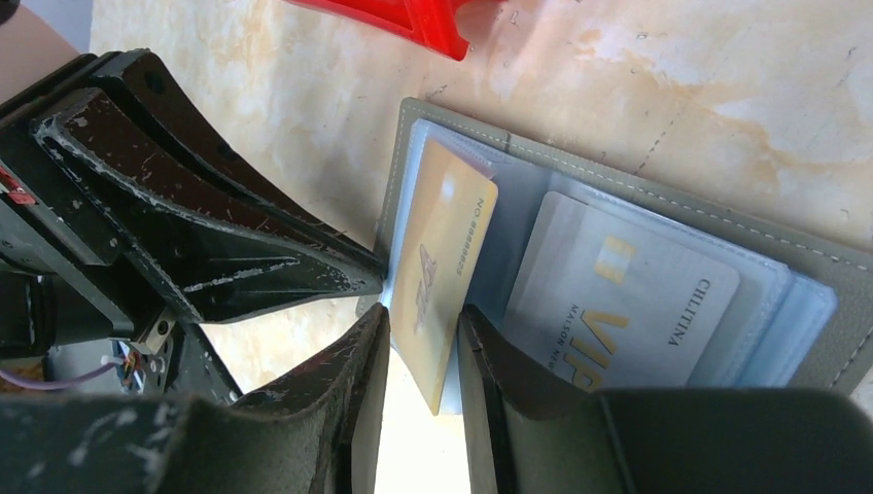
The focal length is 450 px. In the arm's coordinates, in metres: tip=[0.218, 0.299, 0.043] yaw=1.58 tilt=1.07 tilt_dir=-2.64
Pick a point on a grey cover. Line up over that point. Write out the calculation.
Grey cover: pixel (835, 365)
Going straight down, the gripper lands at: (425, 311)
Gap right in the image: about 0.104 m
Gap up in the image: about -0.007 m
Image right, in the arm's axes = (cos(yaw), sin(yaw)) = (cos(1.58), sin(1.58)) = (-0.009, 1.000)
Image up, in the arm's axes = (-sin(yaw), cos(yaw)) = (-1.000, -0.009)
Move = gap right * image right + gap up * image up = 0.104 * (-0.009, 1.000) + (-0.007) * (-1.000, -0.009) = (0.006, 0.104) m
New position = tip + move = (0.218, 0.299) + (0.006, 0.104) = (0.224, 0.403) m
Length of the move = sqrt(0.006^2 + 0.104^2) = 0.104 m
Already lined up (within 0.02 m)? 0.104 >= 0.02, so no
